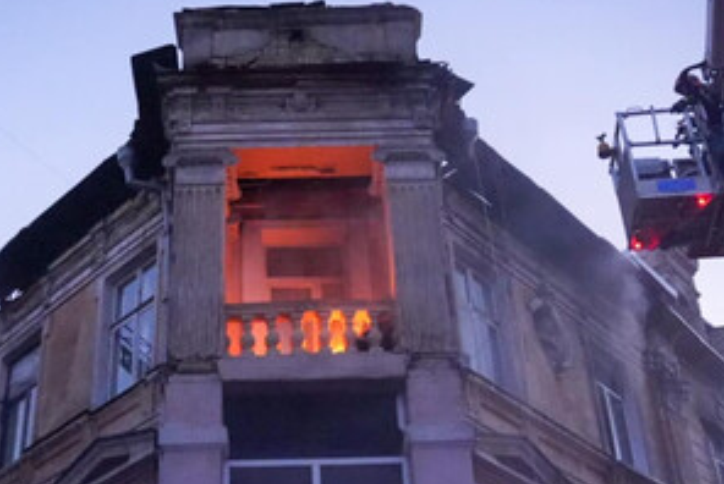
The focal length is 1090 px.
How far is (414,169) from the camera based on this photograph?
510 inches

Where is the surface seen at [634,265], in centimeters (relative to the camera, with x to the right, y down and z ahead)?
(414, 38, 1693)

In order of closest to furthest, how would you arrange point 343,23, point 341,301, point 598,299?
point 341,301, point 343,23, point 598,299

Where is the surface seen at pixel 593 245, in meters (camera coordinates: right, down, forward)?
(3.40, 0.08, 16.41)

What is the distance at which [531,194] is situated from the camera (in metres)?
15.6

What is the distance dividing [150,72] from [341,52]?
243 cm

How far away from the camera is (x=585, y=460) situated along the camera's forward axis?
1403 cm

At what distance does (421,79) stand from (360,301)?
3.09m

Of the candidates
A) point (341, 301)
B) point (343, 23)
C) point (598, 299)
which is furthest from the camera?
point (598, 299)

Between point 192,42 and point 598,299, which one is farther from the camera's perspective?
point 598,299

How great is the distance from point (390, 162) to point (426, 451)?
374 cm

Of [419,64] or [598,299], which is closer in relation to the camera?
[419,64]

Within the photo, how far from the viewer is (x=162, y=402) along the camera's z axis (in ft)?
36.5

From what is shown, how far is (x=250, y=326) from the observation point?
1169cm

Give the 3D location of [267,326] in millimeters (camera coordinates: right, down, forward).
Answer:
(-1020, 913, 11697)

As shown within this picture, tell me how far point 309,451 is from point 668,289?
889 cm

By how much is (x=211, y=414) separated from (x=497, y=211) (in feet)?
19.1

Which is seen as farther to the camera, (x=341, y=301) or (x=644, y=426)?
(x=644, y=426)

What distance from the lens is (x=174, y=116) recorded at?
13189 millimetres

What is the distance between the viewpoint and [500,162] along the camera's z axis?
49.4 ft

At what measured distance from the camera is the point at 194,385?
36.3 ft

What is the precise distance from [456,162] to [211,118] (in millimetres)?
3339

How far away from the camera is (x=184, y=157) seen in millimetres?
12857
